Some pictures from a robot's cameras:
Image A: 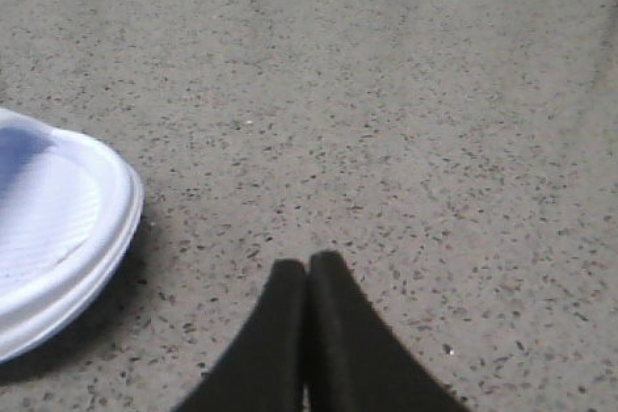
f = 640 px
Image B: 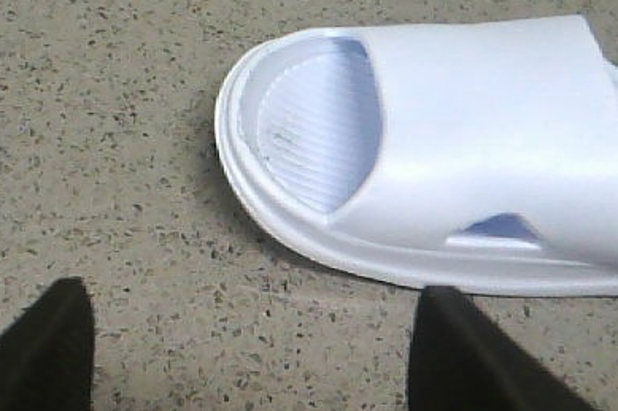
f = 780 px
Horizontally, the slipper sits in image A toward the left.
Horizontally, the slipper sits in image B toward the right.
